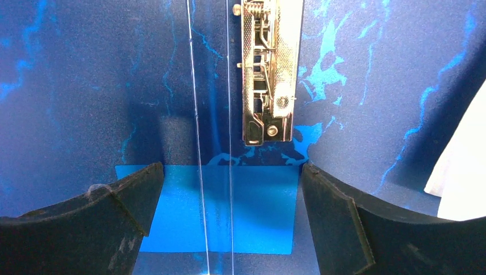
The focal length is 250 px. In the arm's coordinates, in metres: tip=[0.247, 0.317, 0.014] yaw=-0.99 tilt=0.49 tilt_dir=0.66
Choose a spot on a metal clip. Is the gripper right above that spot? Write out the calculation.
Metal clip: pixel (269, 69)
Where the gripper would land: (230, 167)
Error right in the image ~ 0.021 m
Error up in the image ~ 0.059 m
Image right, in the arm's axes = (cos(yaw), sin(yaw)) = (cos(-0.99), sin(-0.99)) = (0.549, -0.836)
Image up, in the arm's axes = (-sin(yaw), cos(yaw)) = (0.836, 0.549)
Move = error right * image right + error up * image up = 0.021 * (0.549, -0.836) + 0.059 * (0.836, 0.549) = (0.061, 0.015) m
Goal = tip + move = (0.247, 0.317) + (0.061, 0.015) = (0.308, 0.332) m
Distance to move = sqrt(0.061**2 + 0.015**2) = 0.063 m
Lined up (within 0.02 m)? 0.063 >= 0.02, so no
